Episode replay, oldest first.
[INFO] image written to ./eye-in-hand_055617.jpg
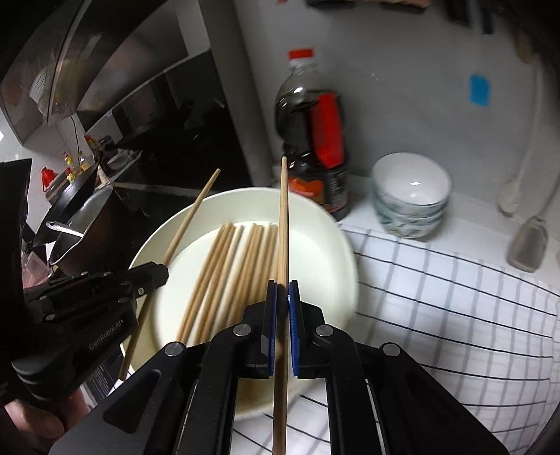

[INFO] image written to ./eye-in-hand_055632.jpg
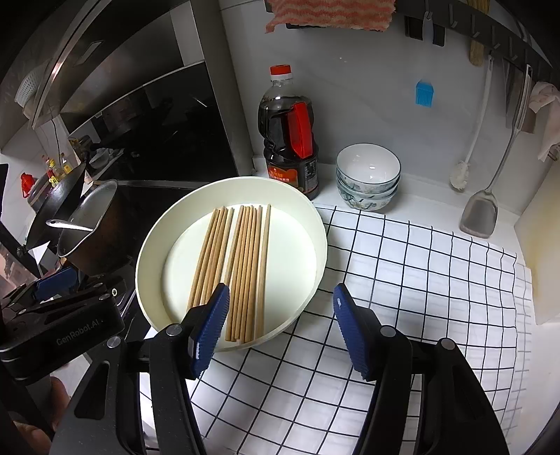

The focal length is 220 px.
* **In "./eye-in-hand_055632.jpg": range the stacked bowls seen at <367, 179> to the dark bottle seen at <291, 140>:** 0.15 metres
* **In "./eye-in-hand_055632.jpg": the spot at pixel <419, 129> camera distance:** 0.31 metres
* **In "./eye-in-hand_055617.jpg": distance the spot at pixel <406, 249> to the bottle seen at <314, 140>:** 0.19 metres
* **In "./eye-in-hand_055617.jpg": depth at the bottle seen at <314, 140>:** 0.26 metres
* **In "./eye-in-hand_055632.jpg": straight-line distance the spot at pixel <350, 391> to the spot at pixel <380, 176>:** 0.33 metres
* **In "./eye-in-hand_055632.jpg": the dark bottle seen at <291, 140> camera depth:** 0.34 metres
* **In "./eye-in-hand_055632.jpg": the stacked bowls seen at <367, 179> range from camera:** 0.33 metres
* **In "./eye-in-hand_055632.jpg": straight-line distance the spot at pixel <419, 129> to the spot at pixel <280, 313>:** 0.41 metres
